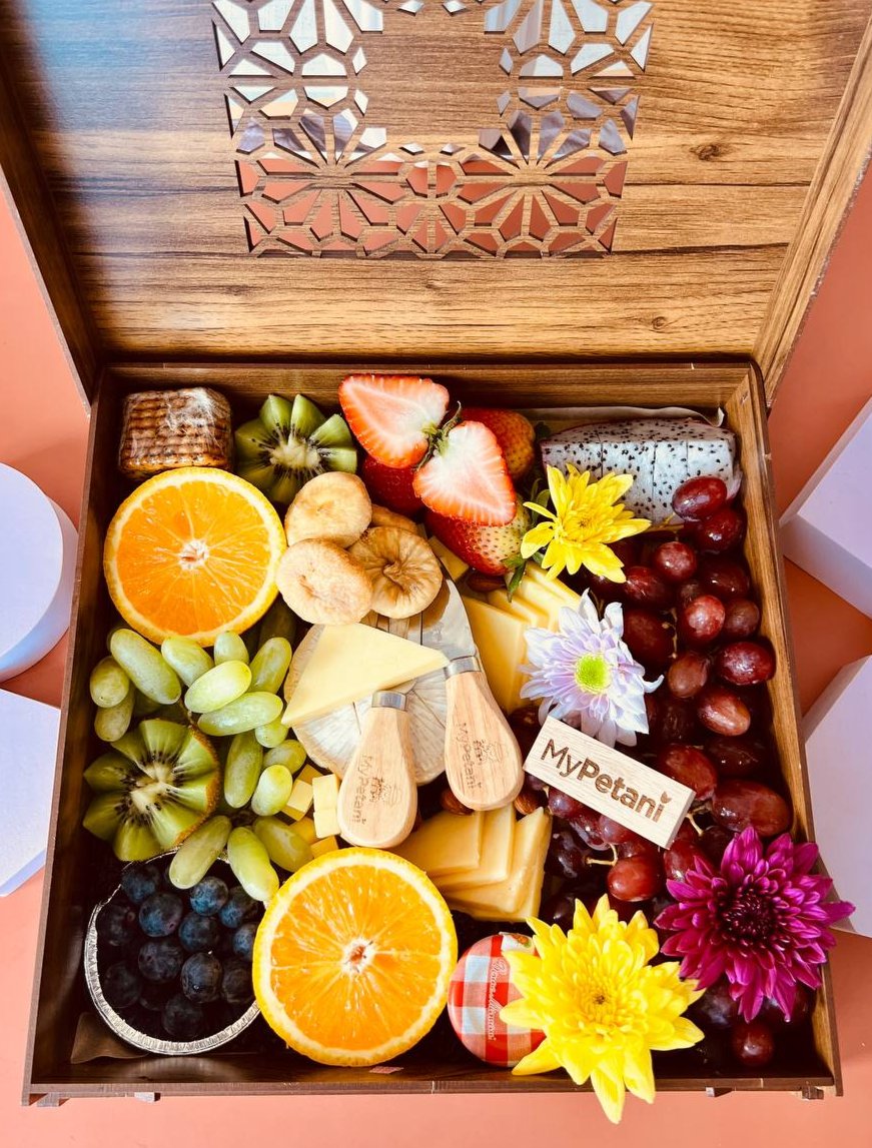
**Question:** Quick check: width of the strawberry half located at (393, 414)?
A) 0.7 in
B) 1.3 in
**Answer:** B)

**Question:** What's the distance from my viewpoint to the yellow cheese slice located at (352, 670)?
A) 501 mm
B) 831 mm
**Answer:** A)

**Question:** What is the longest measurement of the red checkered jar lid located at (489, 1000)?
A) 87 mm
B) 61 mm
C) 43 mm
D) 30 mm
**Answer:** C)

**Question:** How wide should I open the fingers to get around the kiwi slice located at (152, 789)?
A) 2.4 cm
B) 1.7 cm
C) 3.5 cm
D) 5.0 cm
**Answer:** D)

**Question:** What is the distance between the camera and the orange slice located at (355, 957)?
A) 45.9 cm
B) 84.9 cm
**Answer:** A)

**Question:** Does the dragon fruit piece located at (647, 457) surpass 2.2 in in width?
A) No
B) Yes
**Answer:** A)

